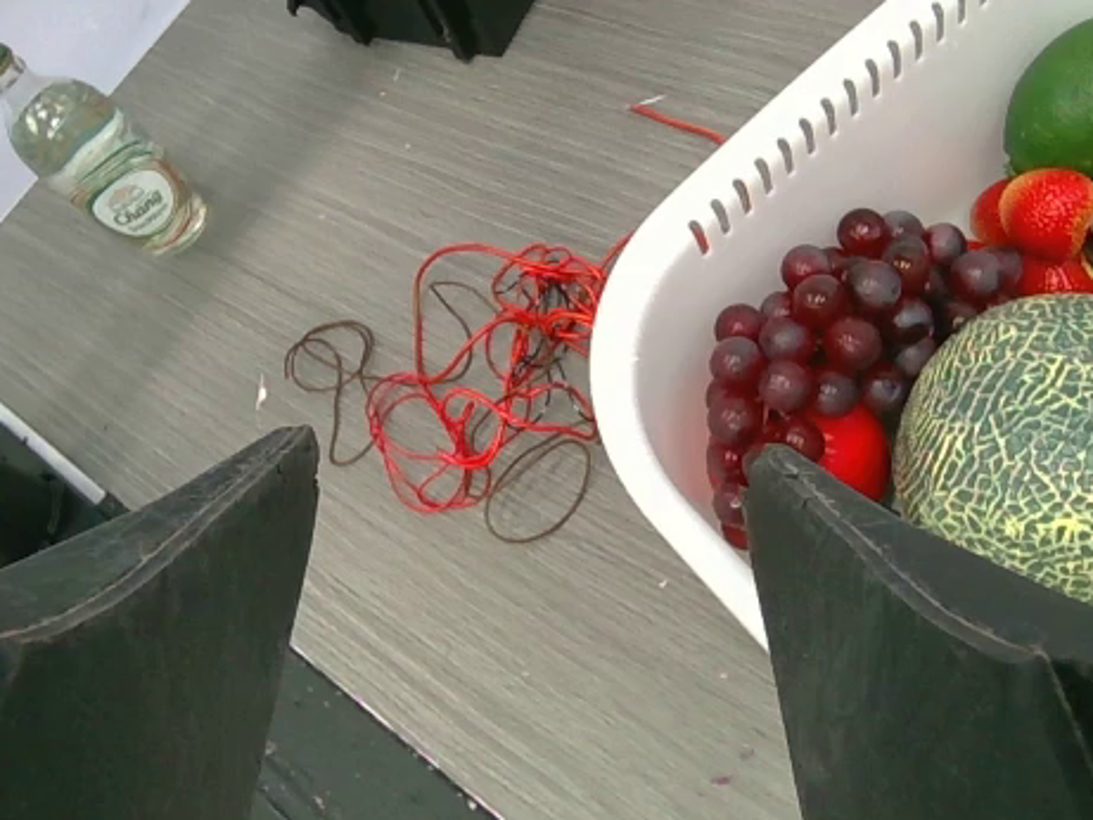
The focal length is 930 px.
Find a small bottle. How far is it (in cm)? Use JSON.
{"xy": [79, 143], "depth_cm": 54.4}
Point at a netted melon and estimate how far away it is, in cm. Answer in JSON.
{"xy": [1075, 434], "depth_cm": 29.2}
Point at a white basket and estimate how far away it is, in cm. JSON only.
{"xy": [890, 124], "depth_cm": 37.9}
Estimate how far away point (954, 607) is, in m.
0.082
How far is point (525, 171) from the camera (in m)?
0.570
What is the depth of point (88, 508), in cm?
55.1
